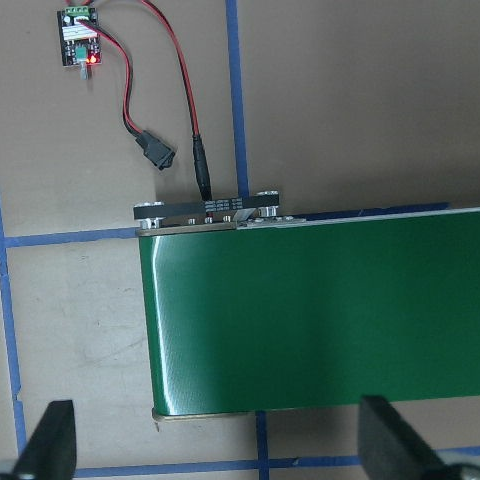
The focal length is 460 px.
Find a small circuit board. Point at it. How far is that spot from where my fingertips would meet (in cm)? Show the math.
Where the fingertips would meet: pixel (212, 408), depth ≈ 16.0 cm
Small circuit board: pixel (79, 40), depth ≈ 42.2 cm
Forward = object depth - fingertip depth = 42.2 - 16.0 = 26.2 cm
Right of the fingertips ≈ -10.1 cm
Down from the fingertips ≈ -24.1 cm
Distance = √(forward² + right² + down²) = √(26.2² + (-10.1)² + (-24.1)²) = 37.0 cm
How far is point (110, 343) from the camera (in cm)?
45.3
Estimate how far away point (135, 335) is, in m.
0.45
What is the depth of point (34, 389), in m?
0.46
